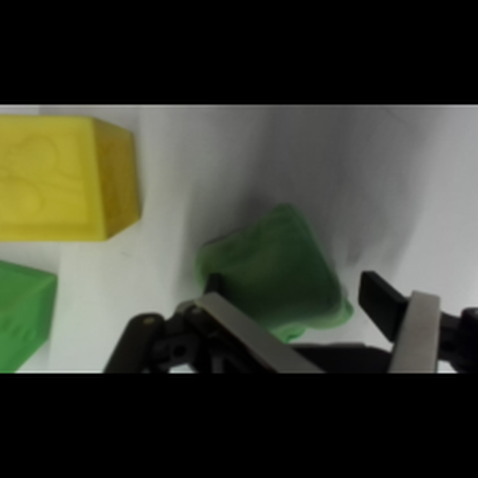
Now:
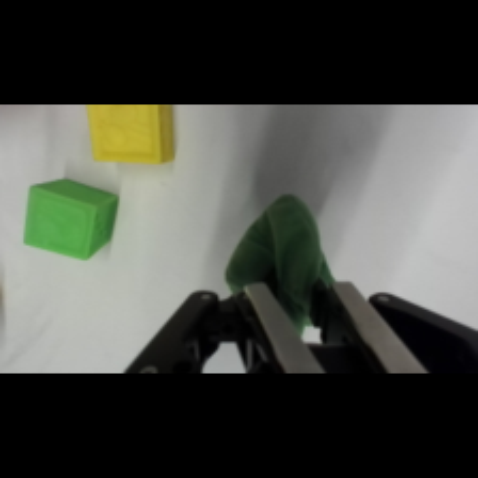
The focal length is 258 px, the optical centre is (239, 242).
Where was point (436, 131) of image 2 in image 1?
out of view
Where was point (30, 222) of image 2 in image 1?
out of view
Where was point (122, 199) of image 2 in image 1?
[63, 280]
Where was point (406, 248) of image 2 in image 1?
out of view
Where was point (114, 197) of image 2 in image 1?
[50, 278]
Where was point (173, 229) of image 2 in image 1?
hidden
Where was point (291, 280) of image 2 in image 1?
moved
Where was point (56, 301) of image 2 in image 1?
out of view
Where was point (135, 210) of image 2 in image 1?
[84, 294]
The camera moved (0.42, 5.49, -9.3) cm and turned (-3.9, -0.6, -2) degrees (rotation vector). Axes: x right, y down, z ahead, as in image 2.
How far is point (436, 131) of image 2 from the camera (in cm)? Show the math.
Match in image 1: out of view, so can't triangulate
Depth by eye ≈ 26.1 cm
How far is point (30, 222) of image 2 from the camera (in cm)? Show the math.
Match in image 1: out of view, so can't triangulate
Depth by eye ≈ 22.8 cm
